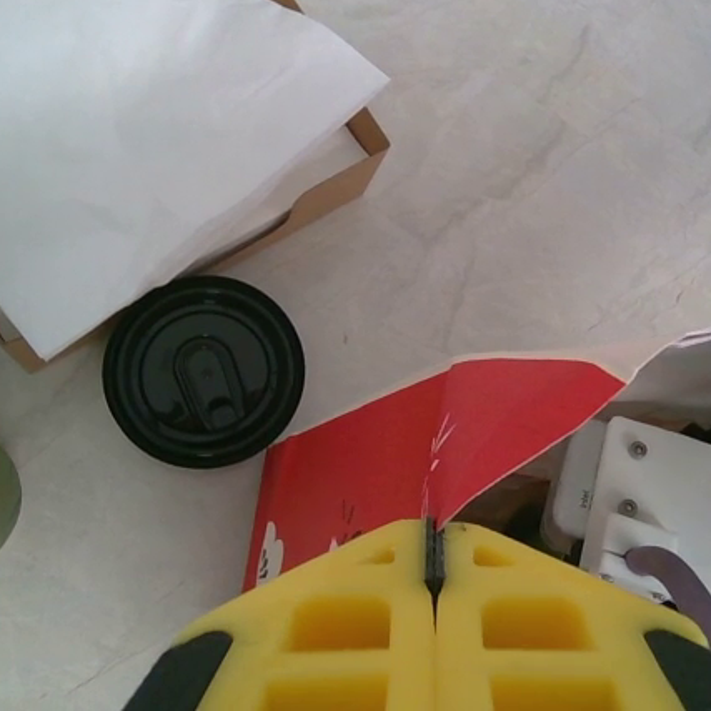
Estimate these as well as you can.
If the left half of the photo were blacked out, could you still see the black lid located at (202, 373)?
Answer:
no
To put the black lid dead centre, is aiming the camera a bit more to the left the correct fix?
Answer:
yes
